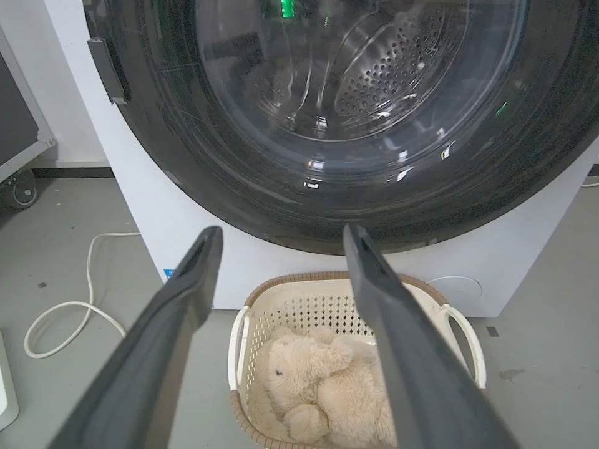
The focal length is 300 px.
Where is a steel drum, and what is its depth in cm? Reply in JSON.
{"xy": [387, 87], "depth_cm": 35.6}
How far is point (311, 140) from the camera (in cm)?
39.5
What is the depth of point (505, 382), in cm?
49.2
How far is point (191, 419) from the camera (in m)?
0.462
